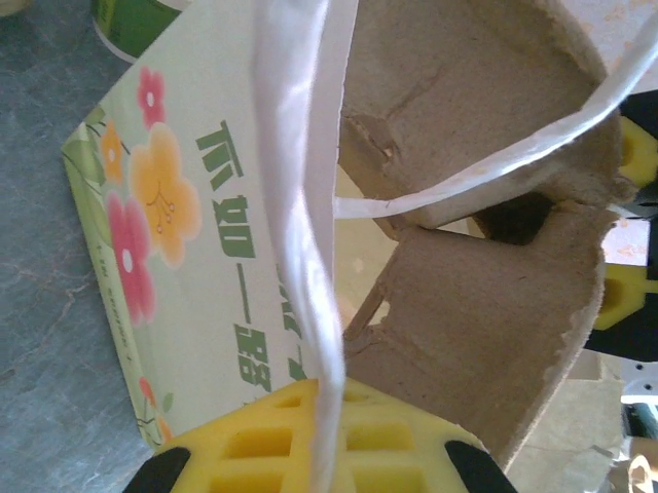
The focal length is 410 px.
Prompt: Estimate the camera's range to the spot at pixel (21, 112). I need it in centimeters. Roughly is fine. Answer in JSON.
Response: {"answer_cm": 26}

Prompt: What is the Euclidean distance between the spot at pixel (163, 431) and the spot at pixel (62, 43) in centimeters? Roughly is fine. Answer in JSON.
Response: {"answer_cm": 27}

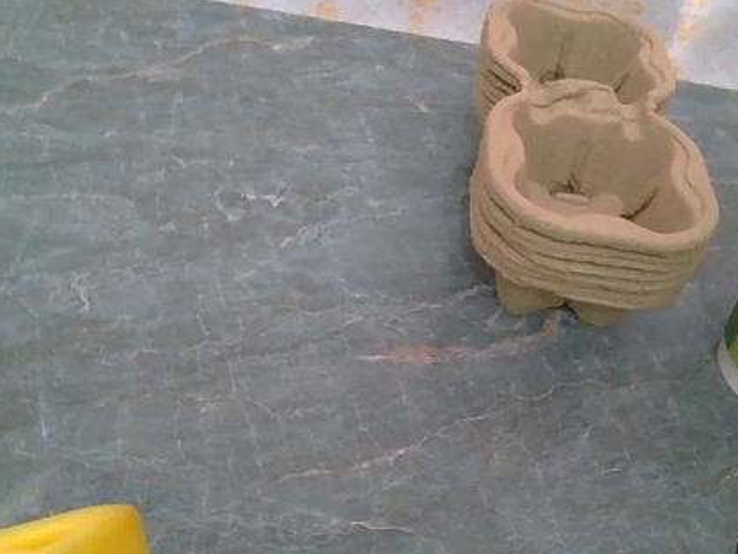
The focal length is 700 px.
Prompt: Estimate the camera's range to the spot at pixel (117, 263). I need it in centimeters. Roughly is fine. Answer in JSON.
Response: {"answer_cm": 35}

Prompt: What is the Euclidean distance between the spot at pixel (117, 263) and the spot at pixel (7, 467) in centimeters? Roughly is fine. Answer in JSON.
Response: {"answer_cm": 11}

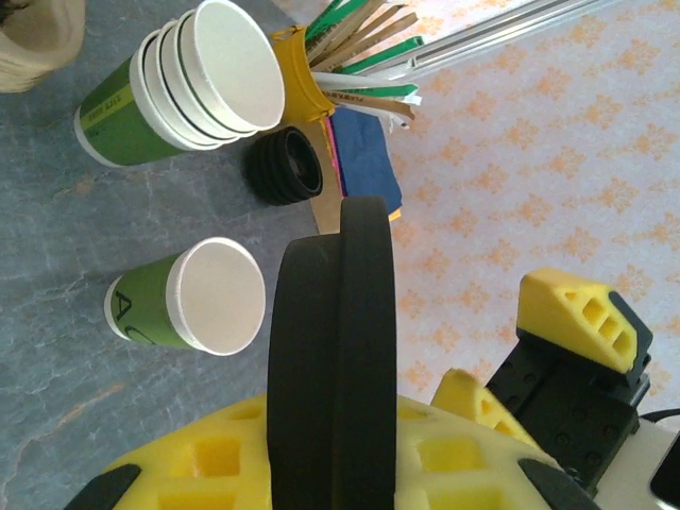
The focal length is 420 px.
Prompt: Estimate the camera's range to the spot at pixel (55, 189). I need it in centimeters. Roughly is fine. Answer in JSON.
Response: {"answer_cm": 32}

Prompt: What is the Euclidean distance between the spot at pixel (119, 104) and the spot at pixel (37, 196) in centimeters? Roughly is fine. Answer in JSON.
Response: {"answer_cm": 9}

